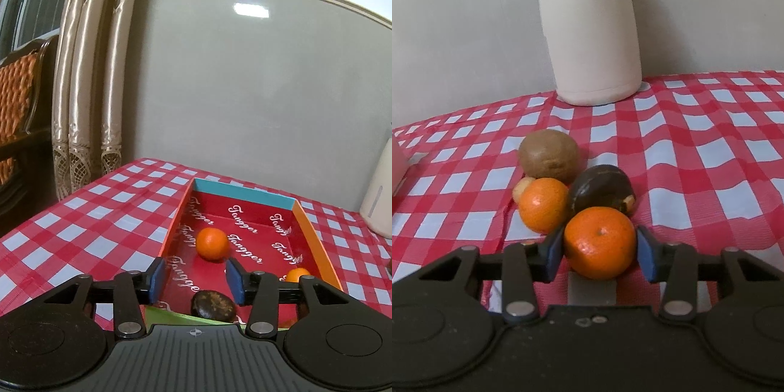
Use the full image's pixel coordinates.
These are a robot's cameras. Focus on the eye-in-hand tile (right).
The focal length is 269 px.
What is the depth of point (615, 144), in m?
0.26
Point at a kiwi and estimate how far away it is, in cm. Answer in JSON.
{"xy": [550, 158], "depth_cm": 20.4}
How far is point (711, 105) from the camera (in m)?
0.30
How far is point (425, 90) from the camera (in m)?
0.47
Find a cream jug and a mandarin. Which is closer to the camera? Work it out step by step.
Cream jug: at (594, 29), depth ≈ 28.6 cm
Mandarin: at (600, 242), depth ≈ 12.0 cm
Comparison: 12.0 < 28.6
Closer to the camera: mandarin
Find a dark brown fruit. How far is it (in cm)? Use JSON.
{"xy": [601, 189], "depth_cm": 16.4}
